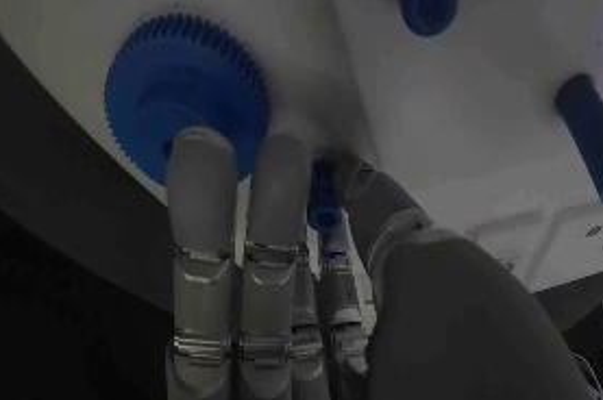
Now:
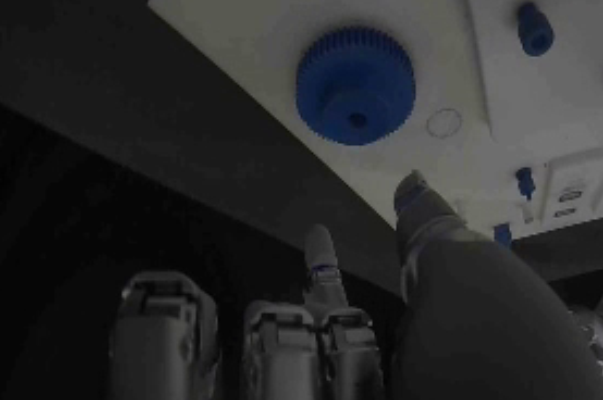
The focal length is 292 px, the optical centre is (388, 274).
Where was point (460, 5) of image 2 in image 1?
out of view
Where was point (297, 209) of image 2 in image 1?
[166, 272]
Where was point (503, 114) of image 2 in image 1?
[396, 154]
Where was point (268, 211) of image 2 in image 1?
[136, 271]
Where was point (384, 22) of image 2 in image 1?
[213, 11]
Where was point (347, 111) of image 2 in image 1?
[157, 141]
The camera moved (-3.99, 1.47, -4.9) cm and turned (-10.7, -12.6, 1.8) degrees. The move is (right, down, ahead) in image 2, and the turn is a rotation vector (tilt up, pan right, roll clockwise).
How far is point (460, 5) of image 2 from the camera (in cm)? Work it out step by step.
Match in image 1: out of view, so can't triangulate
Estimated depth ≈ 10.5 cm
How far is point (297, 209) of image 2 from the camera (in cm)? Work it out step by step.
Match in image 1: (166, 272)
Lens distortion: too large to triangulate
Estimated depth ≈ 26.0 cm
